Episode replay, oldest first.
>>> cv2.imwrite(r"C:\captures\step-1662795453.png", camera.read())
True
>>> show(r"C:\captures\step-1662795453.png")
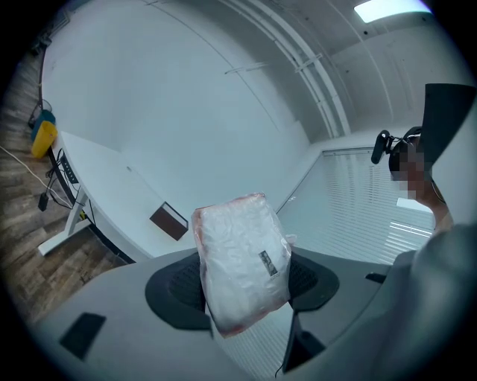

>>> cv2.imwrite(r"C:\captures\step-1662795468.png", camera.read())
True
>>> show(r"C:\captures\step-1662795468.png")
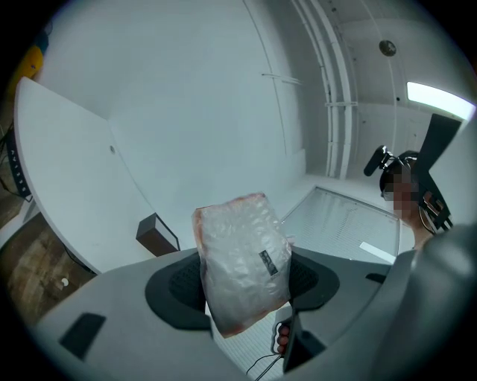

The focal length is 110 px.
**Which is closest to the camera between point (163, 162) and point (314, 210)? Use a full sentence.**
In the comparison between point (163, 162) and point (314, 210), the closer to the camera is point (163, 162).

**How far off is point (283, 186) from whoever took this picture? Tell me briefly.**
The distance from the camera to point (283, 186) is 1381 mm.

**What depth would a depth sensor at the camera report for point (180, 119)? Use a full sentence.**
By my estimate, point (180, 119) is 622 mm from the camera.

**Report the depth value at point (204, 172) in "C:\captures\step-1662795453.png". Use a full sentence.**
From where the picture was taken, point (204, 172) in "C:\captures\step-1662795453.png" is about 1012 mm away.

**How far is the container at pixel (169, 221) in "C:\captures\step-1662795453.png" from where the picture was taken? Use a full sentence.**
The camera is separated from the container at pixel (169, 221) in "C:\captures\step-1662795453.png" by 575 mm.

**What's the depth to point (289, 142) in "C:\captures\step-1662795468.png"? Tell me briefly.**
The camera is separated from point (289, 142) in "C:\captures\step-1662795468.png" by 1230 mm.

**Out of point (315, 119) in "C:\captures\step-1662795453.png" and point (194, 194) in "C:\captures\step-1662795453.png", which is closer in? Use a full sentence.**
Out of point (315, 119) in "C:\captures\step-1662795453.png" and point (194, 194) in "C:\captures\step-1662795453.png", closest to the camera is point (194, 194) in "C:\captures\step-1662795453.png".

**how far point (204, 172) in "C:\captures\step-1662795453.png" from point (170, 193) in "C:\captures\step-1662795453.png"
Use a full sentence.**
Between point (204, 172) in "C:\captures\step-1662795453.png" and point (170, 193) in "C:\captures\step-1662795453.png", the distance is 369 mm.

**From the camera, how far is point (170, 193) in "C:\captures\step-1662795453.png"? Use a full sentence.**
The distance from the camera to point (170, 193) in "C:\captures\step-1662795453.png" is 920 mm.

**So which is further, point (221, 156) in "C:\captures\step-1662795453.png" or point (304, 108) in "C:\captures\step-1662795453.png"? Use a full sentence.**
Comparing how far point (221, 156) in "C:\captures\step-1662795453.png" and point (304, 108) in "C:\captures\step-1662795453.png" are from the camera, the farther is point (304, 108) in "C:\captures\step-1662795453.png".

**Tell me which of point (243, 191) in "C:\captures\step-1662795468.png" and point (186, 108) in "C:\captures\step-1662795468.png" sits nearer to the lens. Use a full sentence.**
Comparing how far point (243, 191) in "C:\captures\step-1662795468.png" and point (186, 108) in "C:\captures\step-1662795468.png" are from the camera, the nearer is point (186, 108) in "C:\captures\step-1662795468.png".

